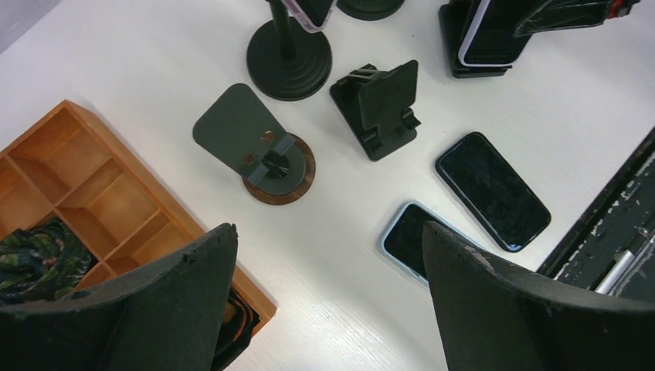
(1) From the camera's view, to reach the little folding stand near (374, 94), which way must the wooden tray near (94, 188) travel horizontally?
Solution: right
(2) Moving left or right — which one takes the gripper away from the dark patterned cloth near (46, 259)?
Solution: right
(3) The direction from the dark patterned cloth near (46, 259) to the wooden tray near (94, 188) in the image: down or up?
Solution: up
